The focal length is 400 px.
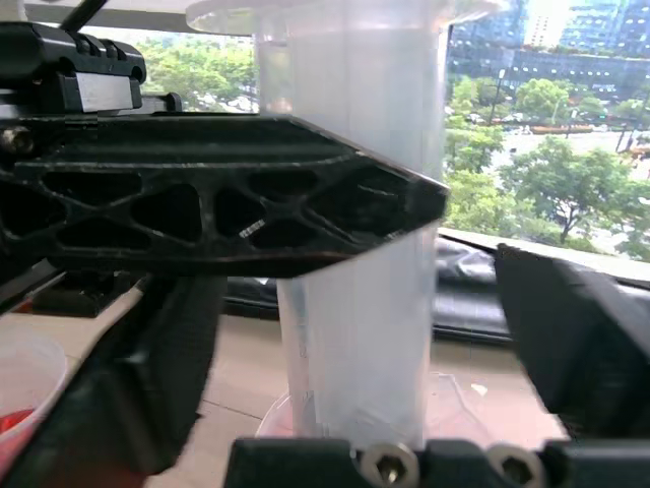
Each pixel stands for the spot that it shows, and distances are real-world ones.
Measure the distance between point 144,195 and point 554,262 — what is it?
3.12 inches

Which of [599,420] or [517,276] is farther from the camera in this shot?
[517,276]

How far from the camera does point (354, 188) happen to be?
6.7 cm

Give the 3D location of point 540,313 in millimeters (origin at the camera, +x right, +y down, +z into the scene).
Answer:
(46, 14, 84)

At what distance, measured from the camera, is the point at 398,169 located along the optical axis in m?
0.069

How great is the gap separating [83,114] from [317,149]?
48mm

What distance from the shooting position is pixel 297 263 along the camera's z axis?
69 mm

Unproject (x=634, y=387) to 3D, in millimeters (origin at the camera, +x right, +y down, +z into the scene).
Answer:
(51, 23, 65)

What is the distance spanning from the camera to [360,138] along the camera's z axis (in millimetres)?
63

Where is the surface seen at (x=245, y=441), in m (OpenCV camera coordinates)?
(-0.009, 0.025, 0.051)

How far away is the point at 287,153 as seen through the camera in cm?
6.6

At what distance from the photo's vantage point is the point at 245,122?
7.1 cm

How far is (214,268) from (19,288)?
0.126 ft

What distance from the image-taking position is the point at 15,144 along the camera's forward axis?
6.9 centimetres

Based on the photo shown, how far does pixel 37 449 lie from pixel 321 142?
0.058 metres

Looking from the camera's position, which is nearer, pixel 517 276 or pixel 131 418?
pixel 131 418

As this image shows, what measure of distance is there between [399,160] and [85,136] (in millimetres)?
56

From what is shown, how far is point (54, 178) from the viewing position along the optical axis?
6.5 centimetres

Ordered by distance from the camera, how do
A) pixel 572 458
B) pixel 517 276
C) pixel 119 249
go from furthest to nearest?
pixel 517 276, pixel 119 249, pixel 572 458

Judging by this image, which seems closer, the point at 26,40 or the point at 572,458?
the point at 572,458

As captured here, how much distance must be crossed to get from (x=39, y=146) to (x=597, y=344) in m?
0.103

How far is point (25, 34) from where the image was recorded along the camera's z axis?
0.240ft

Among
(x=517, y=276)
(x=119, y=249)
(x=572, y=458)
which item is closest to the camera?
(x=572, y=458)
